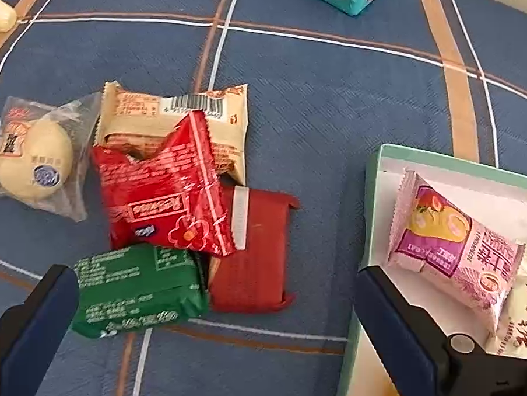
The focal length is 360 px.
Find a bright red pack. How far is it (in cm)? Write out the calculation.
Location: (164, 200)
Edge pixels: (105, 208), (218, 181)
Apparent span = sqrt((218 - 105)^2 + (208 - 181)^2) = 116 px
Real span ≈ 5.8 cm
Distance = focal length * real span / apparent span = 360 * 5.8 / 116 = 18.0 cm
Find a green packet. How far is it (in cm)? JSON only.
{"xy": [139, 286], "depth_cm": 17.1}
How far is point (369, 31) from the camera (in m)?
0.277
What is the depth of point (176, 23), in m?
0.286
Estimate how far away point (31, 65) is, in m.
0.279
